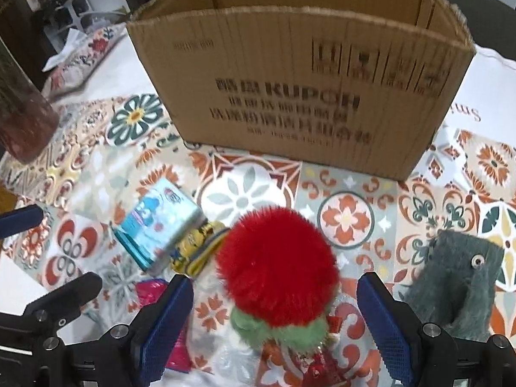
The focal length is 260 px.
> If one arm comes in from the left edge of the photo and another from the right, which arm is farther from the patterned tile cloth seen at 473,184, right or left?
left
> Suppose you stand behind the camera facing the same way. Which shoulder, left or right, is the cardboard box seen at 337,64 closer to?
right
